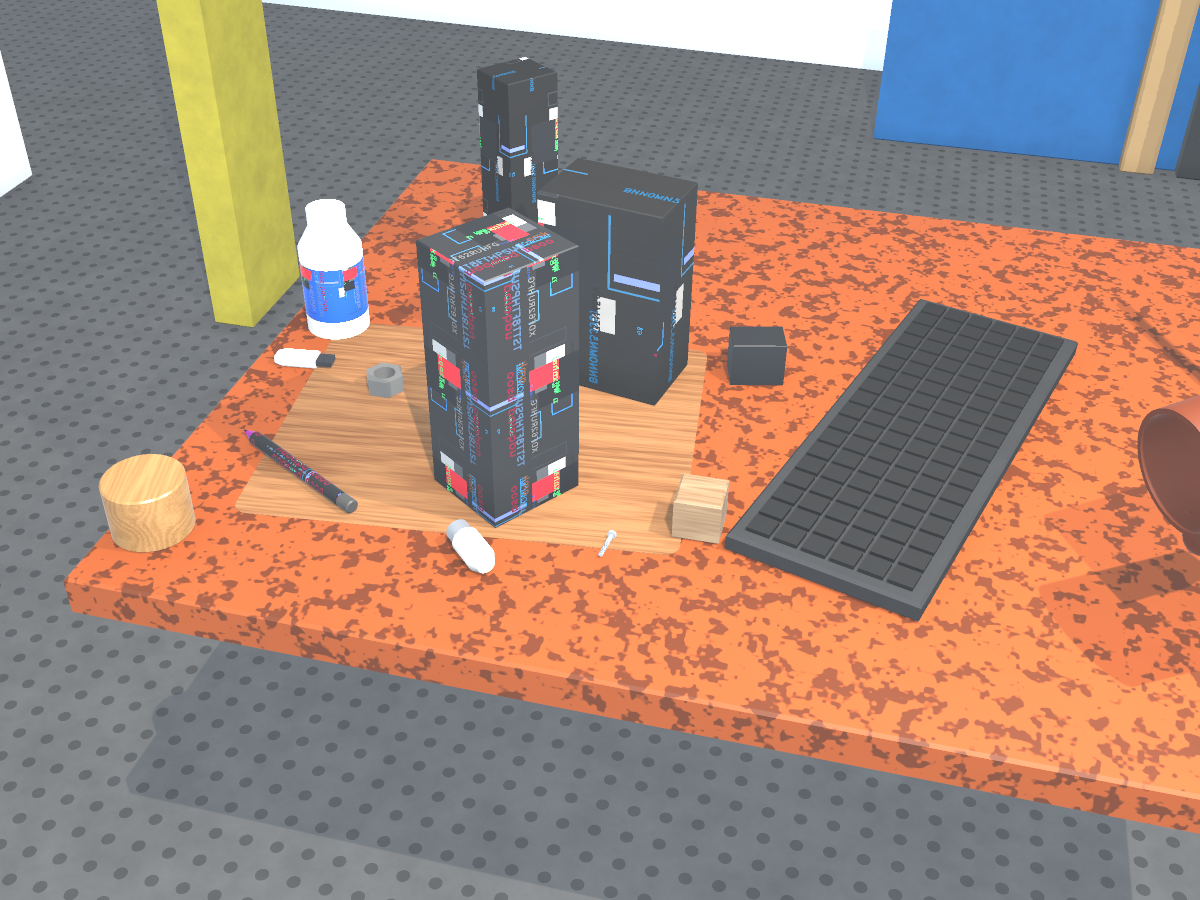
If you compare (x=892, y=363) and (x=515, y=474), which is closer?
(x=515, y=474)

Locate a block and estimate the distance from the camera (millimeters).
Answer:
[756, 355], 993 millimeters

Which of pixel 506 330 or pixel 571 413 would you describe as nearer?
pixel 506 330

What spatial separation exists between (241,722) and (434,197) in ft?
2.474

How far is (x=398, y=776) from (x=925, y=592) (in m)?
0.951

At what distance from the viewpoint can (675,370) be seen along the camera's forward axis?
3.302ft

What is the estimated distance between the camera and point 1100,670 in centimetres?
76.9

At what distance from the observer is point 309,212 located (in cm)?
100.9

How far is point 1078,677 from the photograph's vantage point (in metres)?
0.764

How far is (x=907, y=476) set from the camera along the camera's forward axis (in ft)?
2.919

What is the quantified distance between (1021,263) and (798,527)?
0.461m

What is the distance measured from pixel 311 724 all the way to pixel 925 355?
3.195 feet

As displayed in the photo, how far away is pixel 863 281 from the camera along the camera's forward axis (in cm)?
114.4

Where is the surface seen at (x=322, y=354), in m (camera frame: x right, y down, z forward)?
(-0.214, -0.074, 1.025)

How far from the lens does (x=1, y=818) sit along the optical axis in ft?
5.026

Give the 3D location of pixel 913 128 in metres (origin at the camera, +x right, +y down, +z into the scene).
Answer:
(0.737, -0.755, 3.121)

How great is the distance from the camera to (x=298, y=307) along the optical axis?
8.163 ft
